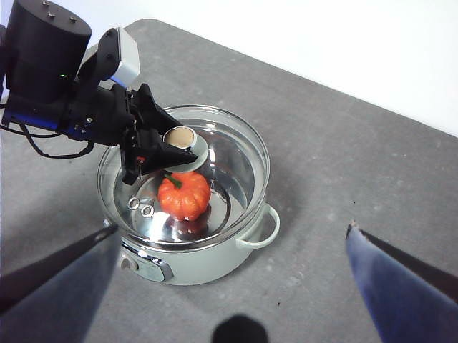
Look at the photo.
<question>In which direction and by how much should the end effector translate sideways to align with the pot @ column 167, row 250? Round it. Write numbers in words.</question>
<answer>left eight centimetres</answer>
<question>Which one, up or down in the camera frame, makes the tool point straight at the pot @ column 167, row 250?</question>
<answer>down</answer>
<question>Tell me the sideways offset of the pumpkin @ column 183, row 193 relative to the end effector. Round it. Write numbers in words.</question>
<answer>left eight centimetres</answer>
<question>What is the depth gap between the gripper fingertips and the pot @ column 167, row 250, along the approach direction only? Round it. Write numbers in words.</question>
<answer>twenty-two centimetres</answer>
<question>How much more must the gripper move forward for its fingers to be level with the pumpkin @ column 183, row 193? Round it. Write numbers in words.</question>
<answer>thirty-two centimetres</answer>
